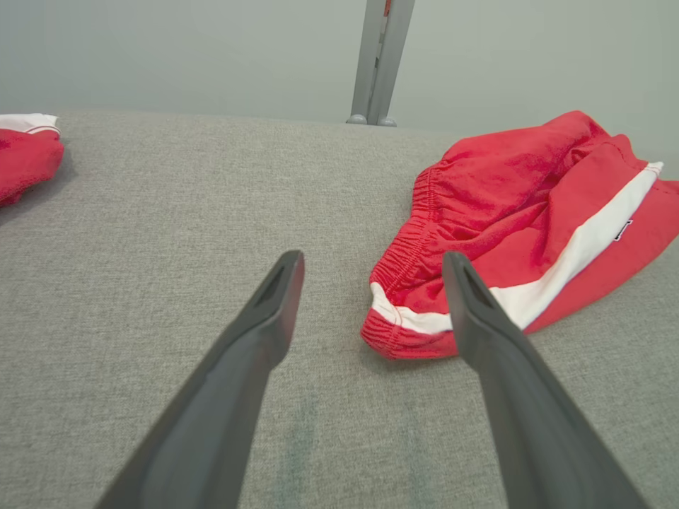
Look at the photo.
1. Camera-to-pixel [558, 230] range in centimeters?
roughly 21.8 centimeters
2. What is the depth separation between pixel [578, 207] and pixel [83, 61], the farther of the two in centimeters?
roughly 29.3 centimeters
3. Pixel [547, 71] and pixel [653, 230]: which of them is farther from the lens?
pixel [547, 71]
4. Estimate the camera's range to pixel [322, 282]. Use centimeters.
roughly 21.6 centimeters
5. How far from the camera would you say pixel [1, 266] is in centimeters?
roughly 20.0 centimeters
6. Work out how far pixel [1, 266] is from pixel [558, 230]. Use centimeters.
roughly 33.9 centimeters
